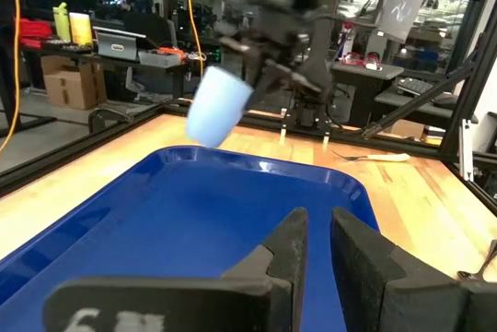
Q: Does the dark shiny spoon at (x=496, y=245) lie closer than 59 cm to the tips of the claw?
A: Yes
